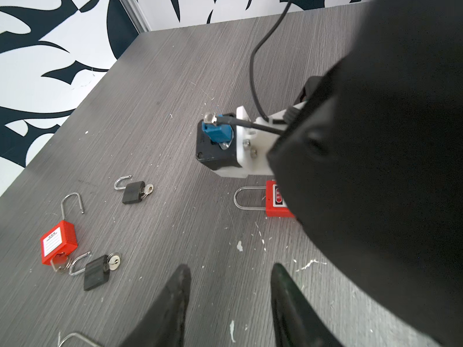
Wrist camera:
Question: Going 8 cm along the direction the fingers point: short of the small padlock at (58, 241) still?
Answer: yes

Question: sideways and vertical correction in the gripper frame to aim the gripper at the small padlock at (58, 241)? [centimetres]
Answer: The gripper should go 24.4 cm to the left and 13.4 cm down.

